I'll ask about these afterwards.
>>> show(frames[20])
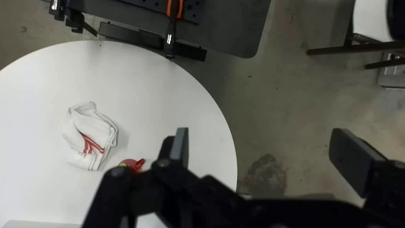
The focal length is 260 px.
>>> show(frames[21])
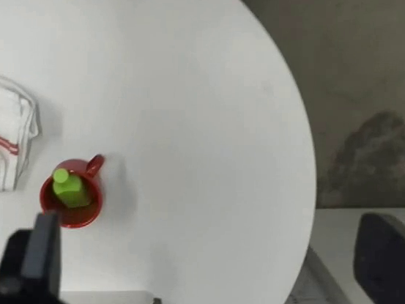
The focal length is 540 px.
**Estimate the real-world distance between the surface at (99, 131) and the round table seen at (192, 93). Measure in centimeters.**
10.9 cm.

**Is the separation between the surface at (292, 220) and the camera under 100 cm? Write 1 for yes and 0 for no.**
1

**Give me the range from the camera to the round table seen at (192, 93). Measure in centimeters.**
58.5 cm.

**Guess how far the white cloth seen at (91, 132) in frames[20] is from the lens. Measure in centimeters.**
57.8 cm.

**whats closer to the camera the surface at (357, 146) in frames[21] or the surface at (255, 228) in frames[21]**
The surface at (255, 228) in frames[21].

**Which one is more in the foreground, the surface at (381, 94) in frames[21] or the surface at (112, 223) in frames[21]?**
The surface at (112, 223) in frames[21].

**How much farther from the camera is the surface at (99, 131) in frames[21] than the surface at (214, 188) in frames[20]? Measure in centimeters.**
48.9 cm.

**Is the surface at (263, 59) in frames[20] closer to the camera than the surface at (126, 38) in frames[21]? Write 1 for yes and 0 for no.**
0

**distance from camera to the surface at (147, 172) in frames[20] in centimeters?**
12.1 cm.

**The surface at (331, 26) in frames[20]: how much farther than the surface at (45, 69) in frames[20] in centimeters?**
89.1 cm.

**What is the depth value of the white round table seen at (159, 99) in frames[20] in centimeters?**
60.9 cm.

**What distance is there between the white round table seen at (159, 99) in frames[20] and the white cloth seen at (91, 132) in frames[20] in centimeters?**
16.7 cm.

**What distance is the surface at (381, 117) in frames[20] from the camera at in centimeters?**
157.4 cm.

